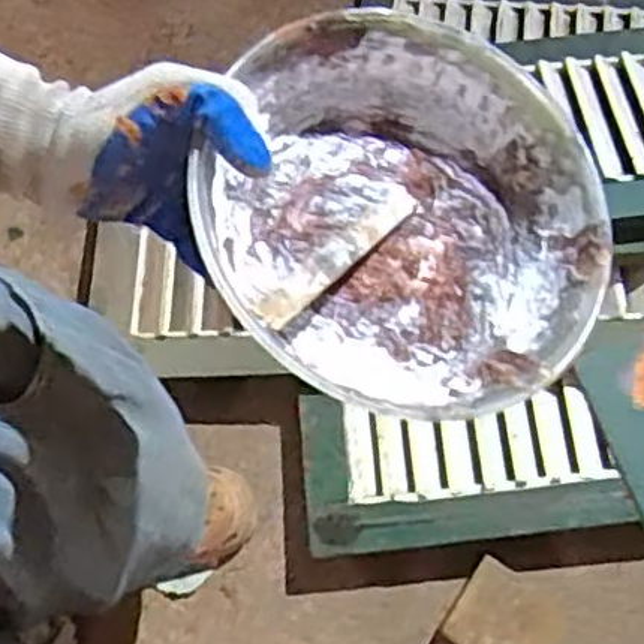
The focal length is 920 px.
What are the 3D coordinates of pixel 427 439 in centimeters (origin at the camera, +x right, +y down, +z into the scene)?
(13.7, 14.7, 120.1)

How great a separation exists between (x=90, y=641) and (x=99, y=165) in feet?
3.00

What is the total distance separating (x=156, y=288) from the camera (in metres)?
1.29

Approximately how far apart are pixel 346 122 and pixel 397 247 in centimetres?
7.9

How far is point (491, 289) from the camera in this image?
49.5cm

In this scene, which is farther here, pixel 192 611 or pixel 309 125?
pixel 192 611

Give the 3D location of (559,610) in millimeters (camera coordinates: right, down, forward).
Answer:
(303, 361, 1207)

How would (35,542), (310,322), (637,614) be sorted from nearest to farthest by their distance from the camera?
(310,322) → (35,542) → (637,614)

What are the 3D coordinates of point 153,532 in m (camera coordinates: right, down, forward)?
(-0.135, 0.167, 0.787)

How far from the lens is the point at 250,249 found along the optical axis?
0.48 metres

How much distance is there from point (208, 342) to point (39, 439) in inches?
27.14

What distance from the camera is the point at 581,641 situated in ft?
3.96

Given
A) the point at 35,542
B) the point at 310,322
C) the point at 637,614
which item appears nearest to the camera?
the point at 310,322

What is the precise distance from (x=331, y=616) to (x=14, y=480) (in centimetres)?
78.5

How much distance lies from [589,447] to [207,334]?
51.7cm

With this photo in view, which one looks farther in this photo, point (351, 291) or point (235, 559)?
point (235, 559)

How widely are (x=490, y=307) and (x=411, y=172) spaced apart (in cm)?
8.7

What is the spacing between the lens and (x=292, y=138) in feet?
1.63

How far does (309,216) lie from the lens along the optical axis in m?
0.49

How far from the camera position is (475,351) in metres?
0.49

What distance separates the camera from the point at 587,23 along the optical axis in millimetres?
1395

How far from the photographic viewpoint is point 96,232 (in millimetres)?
1293
